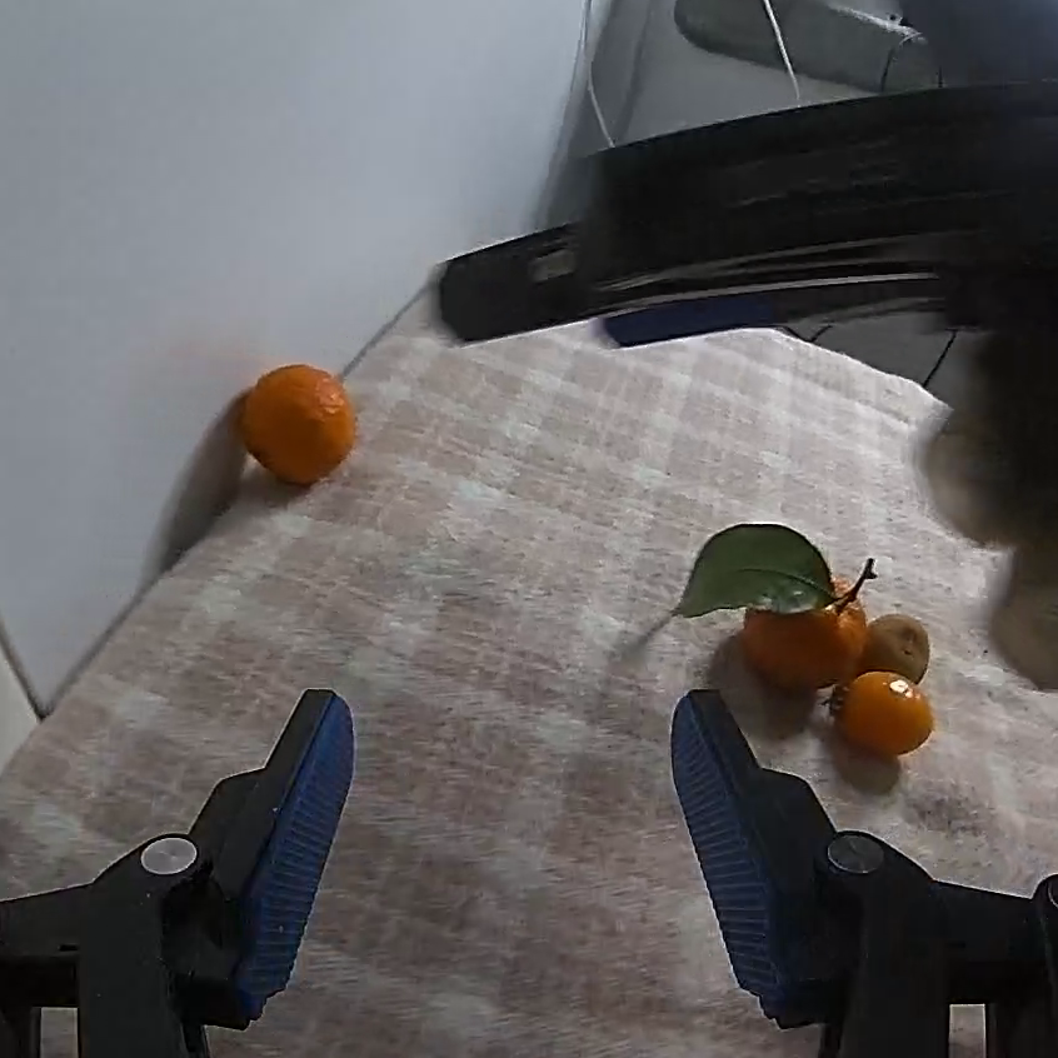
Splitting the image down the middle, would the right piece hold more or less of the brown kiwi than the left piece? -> more
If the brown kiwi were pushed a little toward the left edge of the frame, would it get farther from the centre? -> no
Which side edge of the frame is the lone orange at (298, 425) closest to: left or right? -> left
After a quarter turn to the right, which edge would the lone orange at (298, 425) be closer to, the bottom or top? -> top
